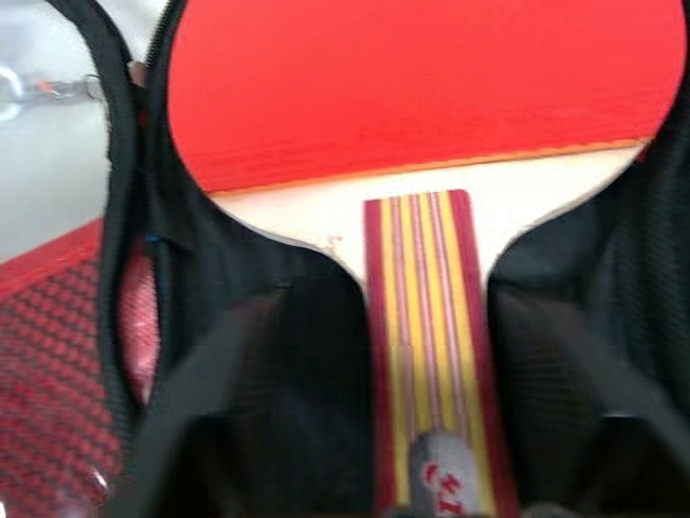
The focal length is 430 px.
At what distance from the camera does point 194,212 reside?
122mm

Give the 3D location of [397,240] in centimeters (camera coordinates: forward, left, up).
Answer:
(9.9, -1.3, 0.4)

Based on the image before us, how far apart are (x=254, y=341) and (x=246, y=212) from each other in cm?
4.7

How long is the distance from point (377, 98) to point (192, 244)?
6.5cm

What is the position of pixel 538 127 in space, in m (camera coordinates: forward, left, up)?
(0.106, -0.050, 0.033)

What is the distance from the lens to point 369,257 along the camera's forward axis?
0.324 ft

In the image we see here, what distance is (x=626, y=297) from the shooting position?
0.316 feet

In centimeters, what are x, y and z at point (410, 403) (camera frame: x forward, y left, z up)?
(8.4, -1.4, -2.8)

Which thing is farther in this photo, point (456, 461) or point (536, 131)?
point (536, 131)

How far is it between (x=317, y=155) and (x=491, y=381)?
70mm

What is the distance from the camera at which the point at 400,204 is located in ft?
0.339

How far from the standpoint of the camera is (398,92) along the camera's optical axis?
0.379ft

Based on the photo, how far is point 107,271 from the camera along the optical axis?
0.118 meters

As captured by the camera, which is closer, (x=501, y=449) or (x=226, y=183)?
(x=501, y=449)

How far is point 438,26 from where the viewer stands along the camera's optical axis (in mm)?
117

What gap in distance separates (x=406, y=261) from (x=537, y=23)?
7.5cm

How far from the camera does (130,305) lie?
0.115 meters

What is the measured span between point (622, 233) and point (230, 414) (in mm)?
96

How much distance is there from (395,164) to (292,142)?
2.9 cm

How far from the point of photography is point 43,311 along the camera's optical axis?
12.3cm
